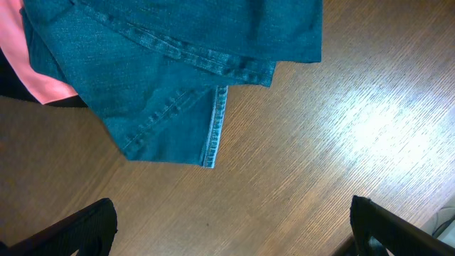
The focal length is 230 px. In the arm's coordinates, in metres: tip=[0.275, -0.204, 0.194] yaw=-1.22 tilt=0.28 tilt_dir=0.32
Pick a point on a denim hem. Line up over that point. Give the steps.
Denim hem: pixel (214, 138)
Spot straight below the gripper: (224, 131)
Offset right in the picture ≈ -0.014 m
Offset up in the picture ≈ -0.008 m
Picture right, in the arm's axes = (cos(yaw), sin(yaw)) = (cos(-1.22), sin(-1.22)) = (0.344, -0.939)
Picture up, in the arm's axes = (-sin(yaw), cos(yaw)) = (0.939, 0.344)
Move = offset right × picture right + offset up × picture up = -0.014 × (0.344, -0.939) + (-0.008) × (0.939, 0.344) = (-0.012, 0.010) m
New position = tip + move = (0.275, -0.204) + (-0.012, 0.010) = (0.263, -0.194) m
Length of the move = √((-0.012)² + 0.010²) = 0.016 m
Already lined up (within 0.02 m)? 0.016 < 0.02, so yes
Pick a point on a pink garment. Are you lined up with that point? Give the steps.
Pink garment: pixel (46, 88)
Spot straight below the gripper: (224, 131)
Offset right in the picture ≈ -0.184 m
Offset up in the picture ≈ 0.051 m
Picture right, in the arm's axes = (cos(yaw), sin(yaw)) = (cos(-1.22), sin(-1.22)) = (0.344, -0.939)
Picture up, in the arm's axes = (-sin(yaw), cos(yaw)) = (0.939, 0.344)
Move = offset right × picture right + offset up × picture up = -0.184 × (0.344, -0.939) + 0.051 × (0.939, 0.344) = (-0.015, 0.190) m
New position = tip + move = (0.275, -0.204) + (-0.015, 0.190) = (0.260, -0.014) m
Length of the move = √((-0.015)² + 0.190²) = 0.191 m
Lined up (within 0.02 m)? 0.191 ≥ 0.02, so no
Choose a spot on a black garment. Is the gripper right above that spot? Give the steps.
Black garment: pixel (13, 89)
Spot straight below the gripper: (224, 131)
Offset right in the picture ≈ -0.220 m
Offset up in the picture ≈ 0.050 m
Picture right, in the arm's axes = (cos(yaw), sin(yaw)) = (cos(-1.22), sin(-1.22)) = (0.344, -0.939)
Picture up, in the arm's axes = (-sin(yaw), cos(yaw)) = (0.939, 0.344)
Move = offset right × picture right + offset up × picture up = -0.220 × (0.344, -0.939) + 0.050 × (0.939, 0.344) = (-0.029, 0.224) m
New position = tip + move = (0.275, -0.204) + (-0.029, 0.224) = (0.246, 0.020) m
Length of the move = √((-0.029)² + 0.224²) = 0.226 m
Lined up (within 0.02 m)? 0.226 ≥ 0.02, so no
